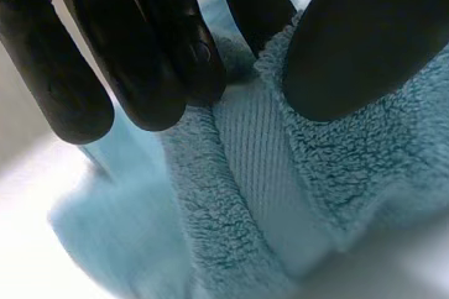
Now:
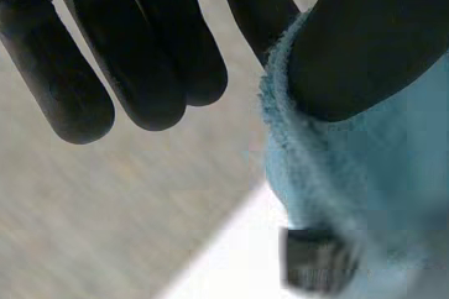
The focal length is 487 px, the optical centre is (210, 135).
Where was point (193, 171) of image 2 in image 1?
[0, 95]
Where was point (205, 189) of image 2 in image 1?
[10, 116]
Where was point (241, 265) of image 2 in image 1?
[20, 190]
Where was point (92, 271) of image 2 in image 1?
out of view
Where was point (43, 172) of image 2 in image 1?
out of view
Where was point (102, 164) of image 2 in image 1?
out of view
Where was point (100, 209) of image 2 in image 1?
out of view
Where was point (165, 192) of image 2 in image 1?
out of view
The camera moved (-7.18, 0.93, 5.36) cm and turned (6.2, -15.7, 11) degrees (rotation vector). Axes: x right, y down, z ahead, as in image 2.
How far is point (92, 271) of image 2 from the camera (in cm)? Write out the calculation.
In image 1: out of view, so can't triangulate
Estimated depth ~ 62.9 cm
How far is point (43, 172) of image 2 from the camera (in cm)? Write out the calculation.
In image 1: out of view, so can't triangulate
Estimated depth ~ 61.5 cm
